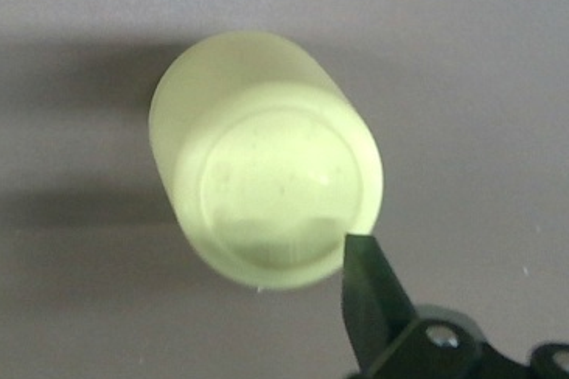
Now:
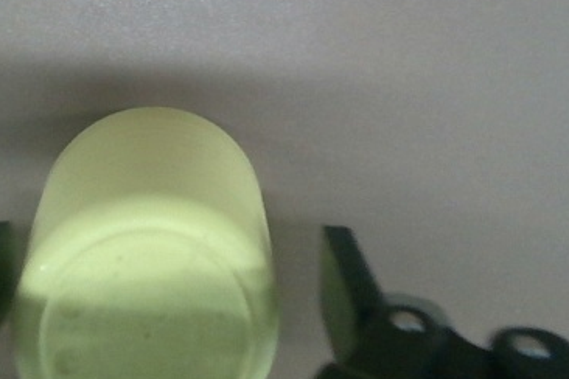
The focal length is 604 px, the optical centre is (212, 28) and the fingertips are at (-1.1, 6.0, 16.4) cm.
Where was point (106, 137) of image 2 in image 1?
[211, 53]
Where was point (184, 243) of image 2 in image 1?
[304, 115]
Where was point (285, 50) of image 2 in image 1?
out of view
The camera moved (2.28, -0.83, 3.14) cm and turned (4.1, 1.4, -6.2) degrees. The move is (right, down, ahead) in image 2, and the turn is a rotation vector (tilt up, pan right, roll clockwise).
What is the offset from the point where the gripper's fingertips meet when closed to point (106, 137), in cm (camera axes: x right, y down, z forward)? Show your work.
Same point in image 1: (211, 53)
Lens distortion: small
Corrected for the turn = (211, 53) rotated by (-4.1, -1.4, 6.2) degrees = (191, 95)
Disparity in x = 191 - 106 = 85 px
Pixels from centre = 191 - 212 = -21 px
Depth = (focal length × move right - pixels from centre × move ahead) / disparity = (604 × 2.28 - (-21) × 3.14) / 85 = (1377.12 - (-65.94)) / 85 = 1443.06 / 85 = 17.0 cm
Right of the camera = (x - centre x) × depth / focal length = (106 - 212) × 17.0 / 604 = -3.0 cm
Down from the camera = (y - centre y) × depth / focal length = (137 - 28) × 17.0 / 604 = 3.1 cm
From the fingertips = (right, down, depth) - fingertips = (-3.0, 3.1, 17.0) - (-1.1, 6.0, 16.4) = (-1.9, -2.9, 0.6) cm
Is that point where the fingertips would close? no
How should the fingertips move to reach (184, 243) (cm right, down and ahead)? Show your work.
Same point in image 1: (304, 115)
Lens distortion: small
Corrected for the turn = (304, 115) rotated by (-4.1, -1.4, 6.2) degrees = (278, 168)
Disparity in x = 278 - 184 = 94 px
Pixels from centre = 278 - 212 = 66 px
Depth = (focal length × move right - pixels from centre × move ahead) / disparity = (604 × 2.28 - 66 × 3.14) / 94 = (1377.12 - 207.24) / 94 = 1169.88 / 94 = 12.4 cm
Right of the camera = (x - centre x) × depth / focal length = (184 - 212) × 12.4 / 604 = -0.6 cm
Down from the camera = (y - centre y) × depth / focal length = (243 - 28) × 12.4 / 604 = 4.4 cm
From the fingertips = (right, down, depth) - fingertips = (-0.6, 4.4, 12.4) - (-1.1, 6.0, 16.4) = (0.5, -1.6, -4.0) cm
Is that point where the fingertips would close? no
